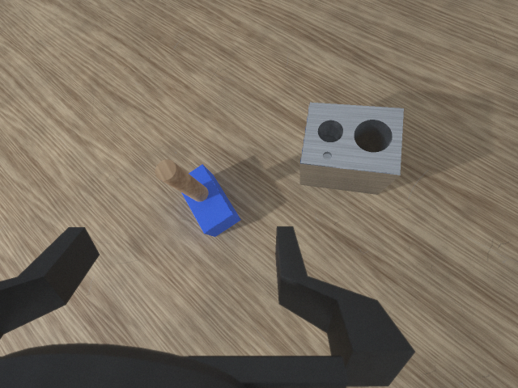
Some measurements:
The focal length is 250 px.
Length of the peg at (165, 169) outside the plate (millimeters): 65
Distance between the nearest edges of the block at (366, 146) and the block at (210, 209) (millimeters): 72
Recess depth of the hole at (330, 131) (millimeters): 26
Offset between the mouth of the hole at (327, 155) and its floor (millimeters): 3
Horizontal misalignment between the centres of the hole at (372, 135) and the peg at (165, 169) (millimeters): 158
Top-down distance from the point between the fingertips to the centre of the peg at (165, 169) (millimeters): 72
